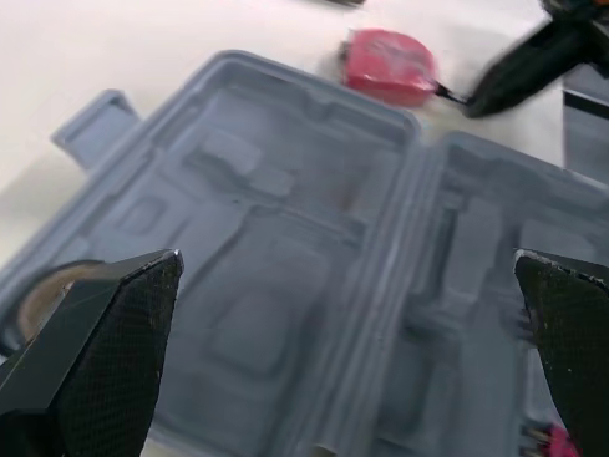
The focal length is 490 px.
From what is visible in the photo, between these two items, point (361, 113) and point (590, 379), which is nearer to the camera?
point (590, 379)

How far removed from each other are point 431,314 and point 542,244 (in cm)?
7.1

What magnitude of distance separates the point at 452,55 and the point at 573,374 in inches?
12.11

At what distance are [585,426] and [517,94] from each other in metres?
0.236

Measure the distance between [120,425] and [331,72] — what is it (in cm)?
26.8

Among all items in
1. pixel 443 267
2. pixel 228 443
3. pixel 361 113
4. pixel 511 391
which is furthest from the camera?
pixel 361 113

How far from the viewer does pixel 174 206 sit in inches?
8.20

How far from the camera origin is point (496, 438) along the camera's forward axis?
17.1 cm

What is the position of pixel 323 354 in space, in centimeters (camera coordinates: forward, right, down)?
(17.6, 0.7, 4.5)

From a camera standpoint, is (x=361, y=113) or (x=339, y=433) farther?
(x=361, y=113)

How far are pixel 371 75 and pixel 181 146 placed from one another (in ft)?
0.405

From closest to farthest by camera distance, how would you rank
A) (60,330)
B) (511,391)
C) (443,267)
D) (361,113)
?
(60,330), (511,391), (443,267), (361,113)

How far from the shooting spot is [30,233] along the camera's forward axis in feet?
0.643

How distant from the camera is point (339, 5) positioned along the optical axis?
365mm

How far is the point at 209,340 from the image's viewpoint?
0.571ft

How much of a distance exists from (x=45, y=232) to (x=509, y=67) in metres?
0.247

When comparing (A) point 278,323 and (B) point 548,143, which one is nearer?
(A) point 278,323

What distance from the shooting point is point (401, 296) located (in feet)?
0.604

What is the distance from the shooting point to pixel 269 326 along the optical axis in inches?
7.12

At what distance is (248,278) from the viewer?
0.633 feet

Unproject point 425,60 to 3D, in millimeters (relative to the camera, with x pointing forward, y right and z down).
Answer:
(303, 75, -105)

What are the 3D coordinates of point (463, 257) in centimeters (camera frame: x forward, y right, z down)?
(21.0, 6.9, 1.2)

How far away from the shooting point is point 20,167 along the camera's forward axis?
0.217m
